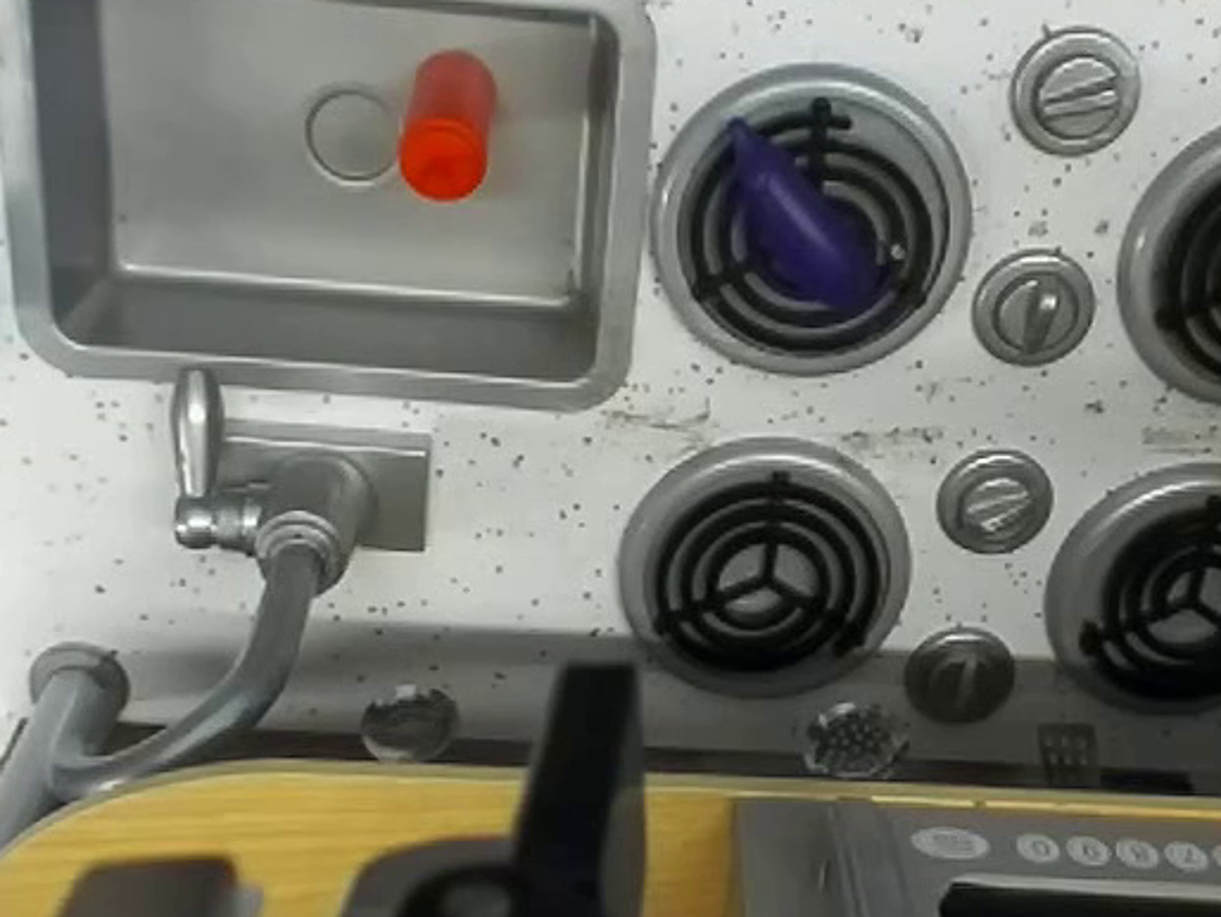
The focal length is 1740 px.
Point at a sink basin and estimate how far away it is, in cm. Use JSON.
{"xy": [226, 241], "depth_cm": 76.5}
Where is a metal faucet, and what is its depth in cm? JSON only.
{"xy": [300, 514], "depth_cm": 69.2}
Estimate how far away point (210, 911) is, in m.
0.107
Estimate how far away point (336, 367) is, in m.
0.728
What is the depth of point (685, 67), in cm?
68.4
